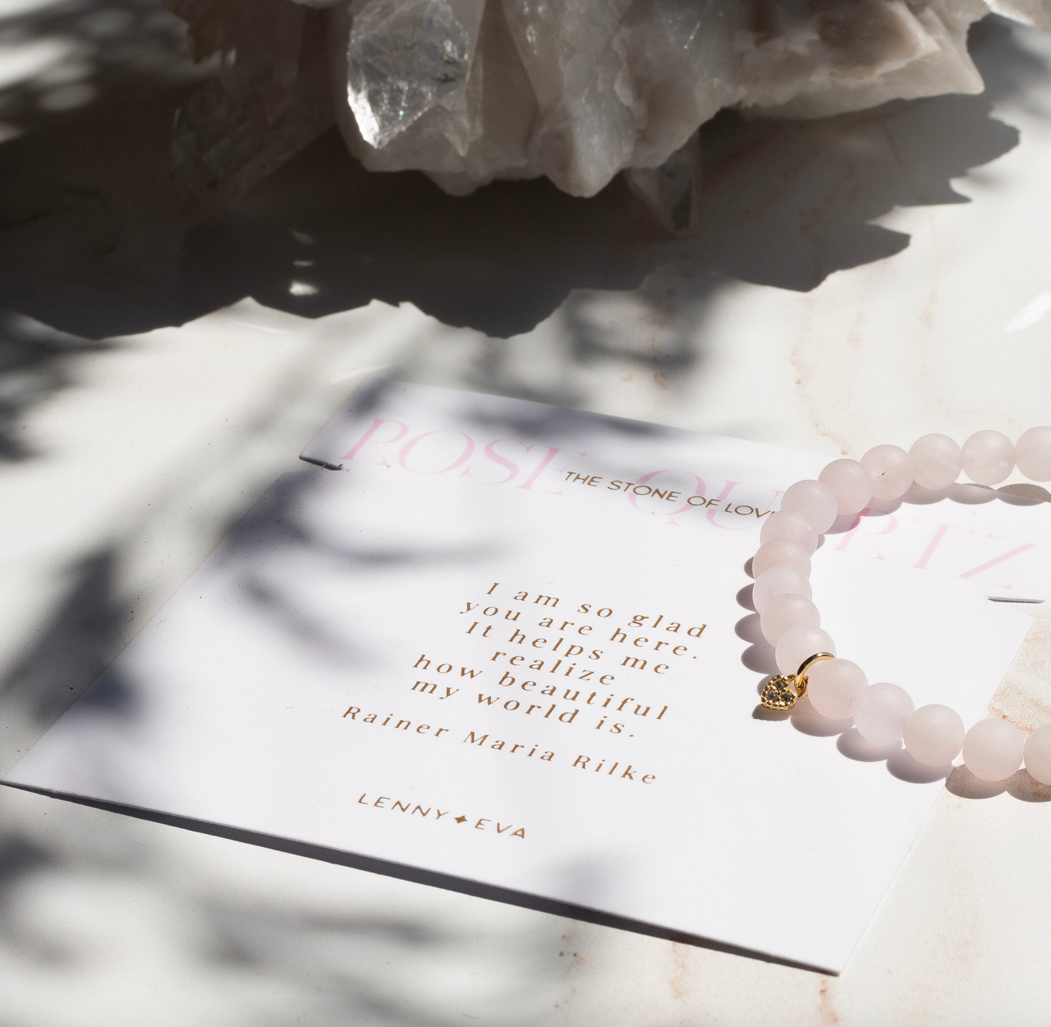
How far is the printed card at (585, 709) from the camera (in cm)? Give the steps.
Edge pixels: (9, 780), (1032, 543)
Physical size ≈ 14.4 cm
Apparent size = √((1032 − 9)² + (780 − 543)²) = 1050 px
Focal length ≈ 3280 px
Depth = focal length × physical size ÷ apparent size = 3280 × 14.4 ÷ 1050 = 45.0 cm
